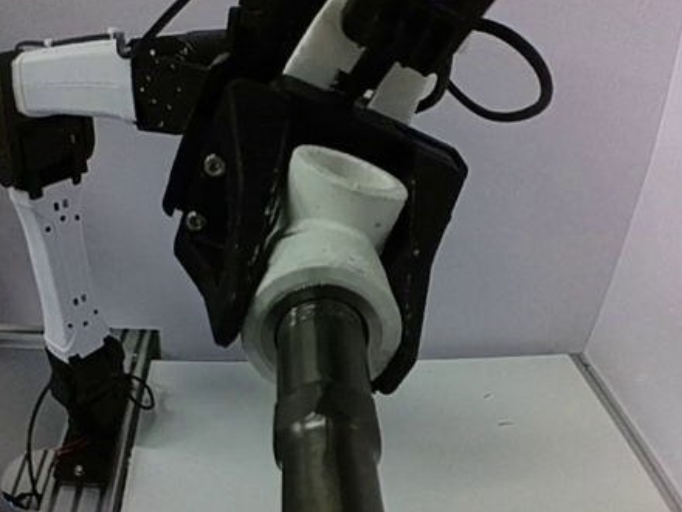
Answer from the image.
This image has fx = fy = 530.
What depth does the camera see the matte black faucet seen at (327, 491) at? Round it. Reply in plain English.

From the lens, the matte black faucet seen at (327, 491) is about 8cm away.

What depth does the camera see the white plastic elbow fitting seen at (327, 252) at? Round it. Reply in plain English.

From the lens, the white plastic elbow fitting seen at (327, 252) is about 12cm away.

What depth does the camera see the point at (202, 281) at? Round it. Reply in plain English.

From the lens, the point at (202, 281) is about 16cm away.

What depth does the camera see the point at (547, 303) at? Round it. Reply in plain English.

From the lens, the point at (547, 303) is about 86cm away.

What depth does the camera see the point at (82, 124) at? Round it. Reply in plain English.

From the lens, the point at (82, 124) is about 45cm away.

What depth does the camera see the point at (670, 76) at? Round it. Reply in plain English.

From the lens, the point at (670, 76) is about 70cm away.

